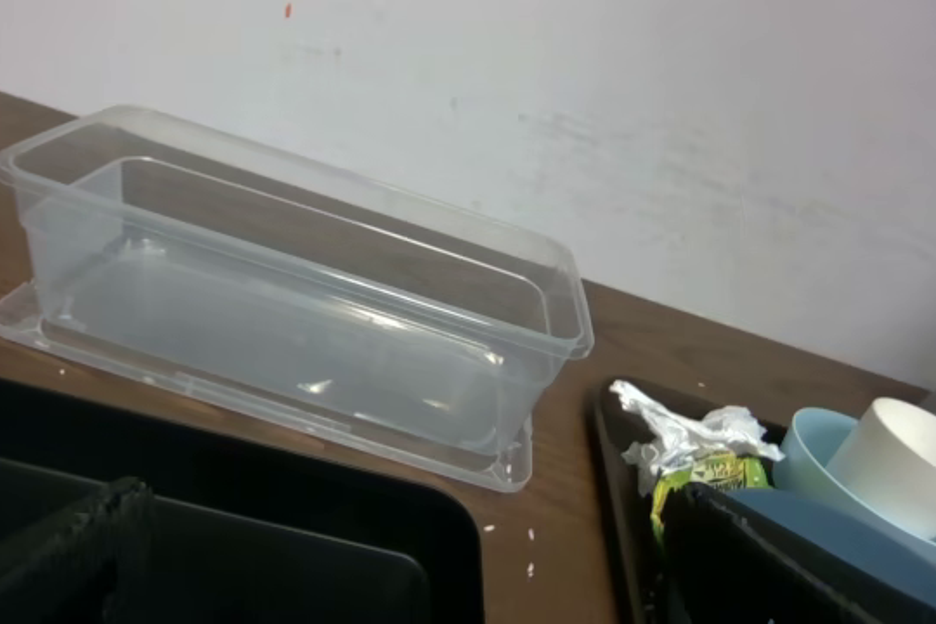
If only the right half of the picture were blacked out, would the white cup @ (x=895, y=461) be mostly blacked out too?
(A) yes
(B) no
A
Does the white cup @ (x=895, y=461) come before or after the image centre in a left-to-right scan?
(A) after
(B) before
A
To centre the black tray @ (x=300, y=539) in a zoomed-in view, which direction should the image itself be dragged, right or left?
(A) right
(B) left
A
